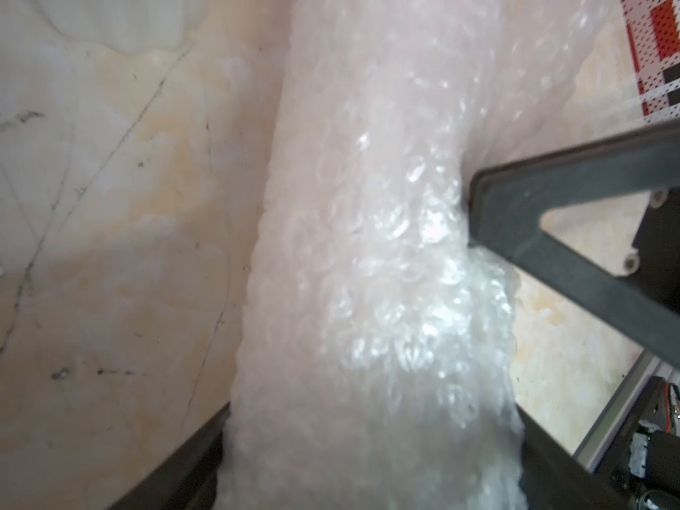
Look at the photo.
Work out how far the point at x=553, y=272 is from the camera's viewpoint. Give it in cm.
6.9 cm.
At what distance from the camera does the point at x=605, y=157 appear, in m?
0.058 m.
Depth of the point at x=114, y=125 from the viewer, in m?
0.111 m.
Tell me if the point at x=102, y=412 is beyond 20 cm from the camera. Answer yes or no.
No.
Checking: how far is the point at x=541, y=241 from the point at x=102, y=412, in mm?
145 mm.
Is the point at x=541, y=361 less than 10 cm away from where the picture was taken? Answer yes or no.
No.
